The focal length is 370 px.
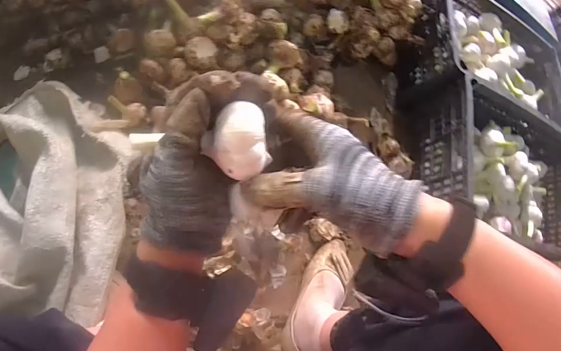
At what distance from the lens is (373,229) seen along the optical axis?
0.754 ft

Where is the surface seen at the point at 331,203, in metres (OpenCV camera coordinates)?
(0.031, 0.017, 0.225)

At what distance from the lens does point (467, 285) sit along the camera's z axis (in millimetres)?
217

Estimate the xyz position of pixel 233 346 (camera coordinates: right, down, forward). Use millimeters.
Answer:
(-79, 280, 554)

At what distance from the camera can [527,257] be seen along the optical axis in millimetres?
204

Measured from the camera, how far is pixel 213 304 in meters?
0.259

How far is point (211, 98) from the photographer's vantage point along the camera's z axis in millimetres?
233

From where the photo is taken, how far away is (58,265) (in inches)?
16.89

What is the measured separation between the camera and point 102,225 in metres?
0.473

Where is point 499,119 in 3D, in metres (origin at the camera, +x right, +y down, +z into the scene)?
(0.468, -0.141, 0.680)

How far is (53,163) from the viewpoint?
45.7 cm

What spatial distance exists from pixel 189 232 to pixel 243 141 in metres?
0.072

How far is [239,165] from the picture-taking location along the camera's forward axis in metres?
0.242
